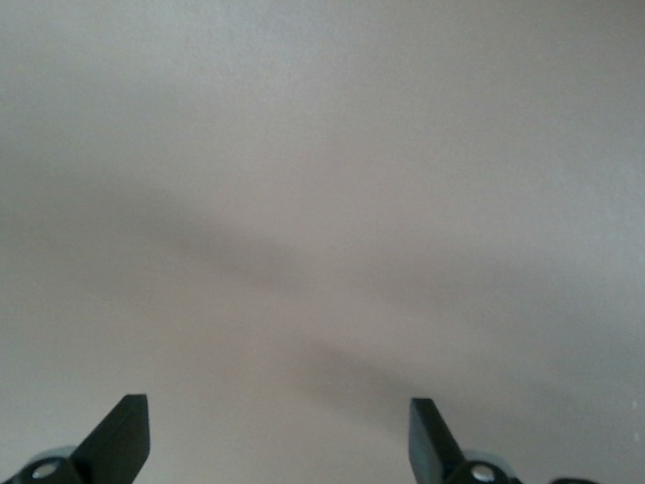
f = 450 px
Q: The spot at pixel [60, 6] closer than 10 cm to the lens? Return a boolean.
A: false
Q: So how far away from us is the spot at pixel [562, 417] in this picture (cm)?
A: 29.0 cm
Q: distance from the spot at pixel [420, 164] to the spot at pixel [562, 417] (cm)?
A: 18.9 cm
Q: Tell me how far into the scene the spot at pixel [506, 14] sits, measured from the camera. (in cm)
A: 24.9 cm
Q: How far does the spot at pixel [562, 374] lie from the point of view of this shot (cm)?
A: 28.4 cm
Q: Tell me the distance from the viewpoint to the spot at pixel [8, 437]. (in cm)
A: 34.9 cm
